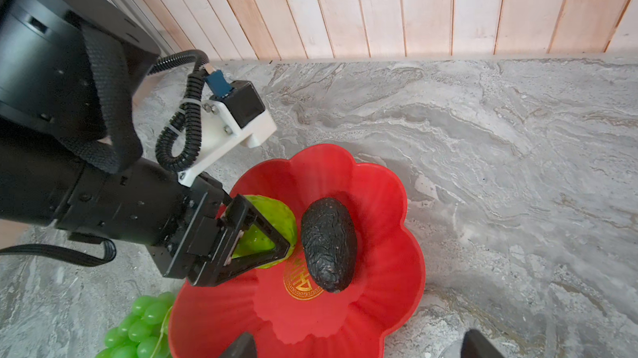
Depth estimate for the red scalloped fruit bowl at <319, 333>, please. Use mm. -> 261 mm
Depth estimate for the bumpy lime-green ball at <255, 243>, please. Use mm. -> 247 mm
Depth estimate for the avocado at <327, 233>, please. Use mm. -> 254 mm
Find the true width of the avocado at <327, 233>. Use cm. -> 5.1 cm
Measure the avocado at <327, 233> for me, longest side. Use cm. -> 8.4 cm
